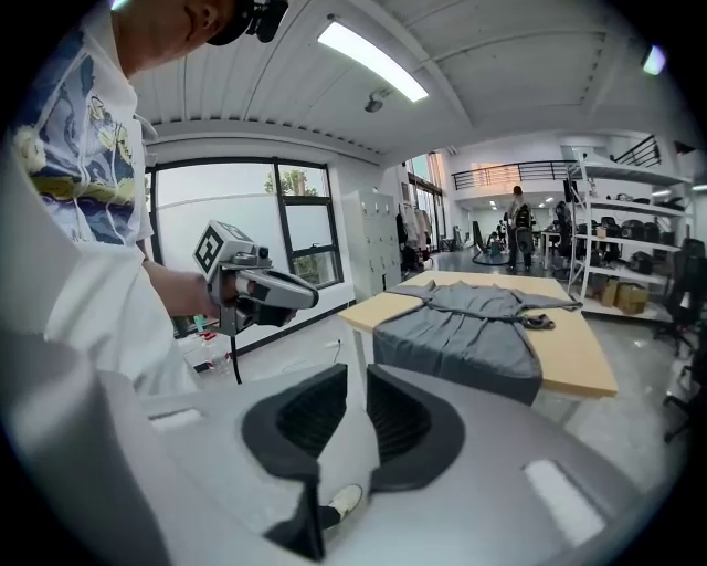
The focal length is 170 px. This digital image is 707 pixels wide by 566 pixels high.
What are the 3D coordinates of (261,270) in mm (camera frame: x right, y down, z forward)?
(-129, -19, 209)

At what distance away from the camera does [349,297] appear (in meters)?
2.956

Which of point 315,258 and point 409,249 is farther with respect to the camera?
point 409,249

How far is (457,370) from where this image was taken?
0.381 m

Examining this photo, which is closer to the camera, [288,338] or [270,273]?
[270,273]

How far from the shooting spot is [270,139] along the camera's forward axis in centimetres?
170.6

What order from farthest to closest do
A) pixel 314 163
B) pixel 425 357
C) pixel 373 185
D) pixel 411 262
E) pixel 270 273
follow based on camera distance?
pixel 411 262 → pixel 373 185 → pixel 314 163 → pixel 425 357 → pixel 270 273

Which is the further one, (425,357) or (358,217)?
(358,217)

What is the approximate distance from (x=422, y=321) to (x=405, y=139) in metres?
3.466

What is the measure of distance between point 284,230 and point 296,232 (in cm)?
22.4

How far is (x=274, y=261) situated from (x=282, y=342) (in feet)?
3.751

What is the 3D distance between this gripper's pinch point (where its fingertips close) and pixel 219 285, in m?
0.175

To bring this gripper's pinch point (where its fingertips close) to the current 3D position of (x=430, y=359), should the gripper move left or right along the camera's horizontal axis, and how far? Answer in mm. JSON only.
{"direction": "right", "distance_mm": 228}

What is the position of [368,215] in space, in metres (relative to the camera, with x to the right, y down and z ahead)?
(0.195, -1.063, 2.454)

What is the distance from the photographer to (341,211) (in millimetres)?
2668

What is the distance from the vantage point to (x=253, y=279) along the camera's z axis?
179mm

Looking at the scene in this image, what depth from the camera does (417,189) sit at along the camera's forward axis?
4.826 m

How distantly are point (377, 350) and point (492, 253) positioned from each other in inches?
214.74

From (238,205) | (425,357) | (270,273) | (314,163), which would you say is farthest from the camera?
(314,163)

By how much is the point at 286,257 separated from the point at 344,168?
1.840 meters

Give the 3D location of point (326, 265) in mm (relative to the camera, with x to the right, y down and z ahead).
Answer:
(-535, -328, 2994)

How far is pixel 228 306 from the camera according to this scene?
18.7cm

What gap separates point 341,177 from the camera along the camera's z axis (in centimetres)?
257.6

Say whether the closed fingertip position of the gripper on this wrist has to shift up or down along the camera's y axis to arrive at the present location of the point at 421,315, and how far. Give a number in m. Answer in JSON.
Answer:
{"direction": "down", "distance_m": 0.073}

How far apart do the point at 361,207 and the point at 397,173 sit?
2249 mm

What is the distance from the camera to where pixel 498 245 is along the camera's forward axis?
4.011 meters

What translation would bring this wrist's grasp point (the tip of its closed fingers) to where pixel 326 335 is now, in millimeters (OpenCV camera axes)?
(-378, 626, 2008)
